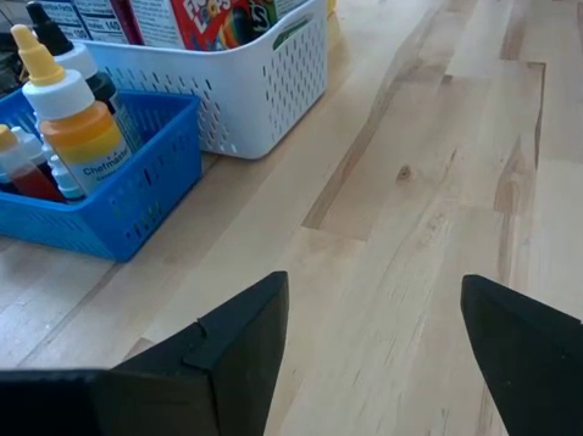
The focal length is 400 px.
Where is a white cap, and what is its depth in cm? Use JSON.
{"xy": [59, 100], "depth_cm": 19.2}
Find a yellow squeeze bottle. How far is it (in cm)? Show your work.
Location: (77, 127)
Edge pixels: (39, 118), (86, 84)
Apparent span = sqrt((86 - 39)^2 + (118 - 84)^2) = 58 px
True span: about 2.9 cm
Distance = focal length * true span / apparent span = 400 * 2.9 / 58 = 20.0 cm
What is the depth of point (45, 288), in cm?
22.6
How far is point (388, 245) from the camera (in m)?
0.23
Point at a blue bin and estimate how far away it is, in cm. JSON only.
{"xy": [101, 227], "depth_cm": 20.5}
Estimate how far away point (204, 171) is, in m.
0.29
